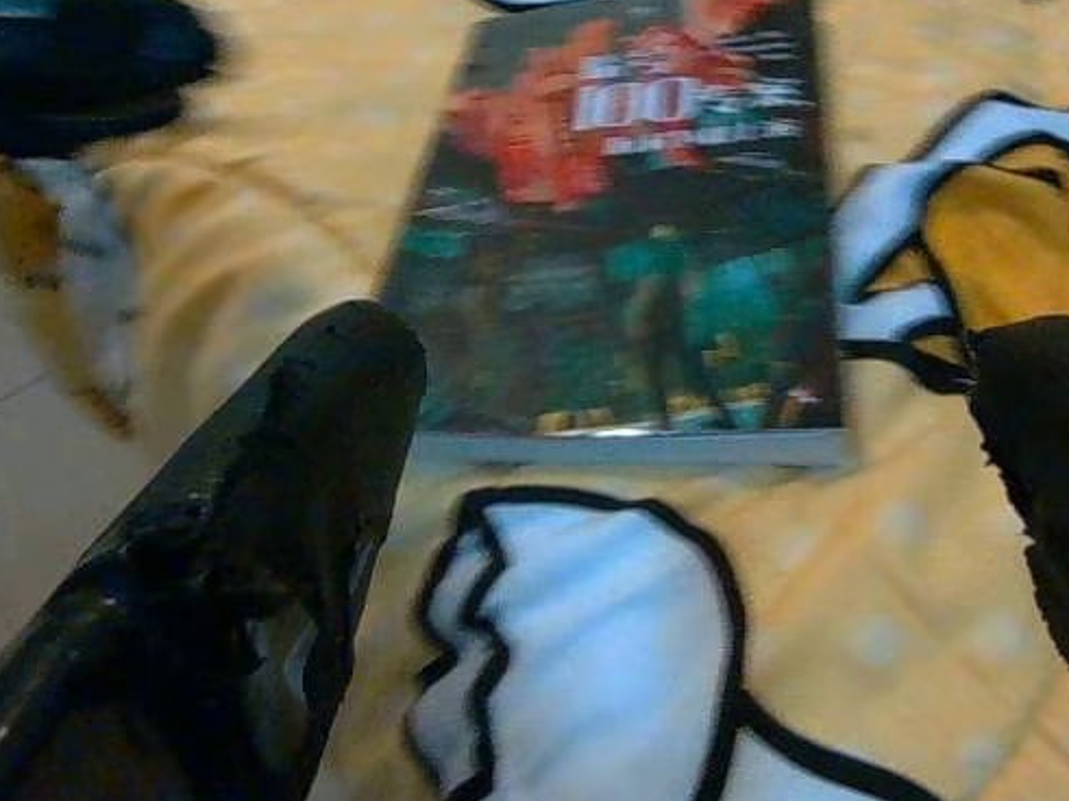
1. need width of the book seen at column 612, row 264
Report lengths in cm.
14
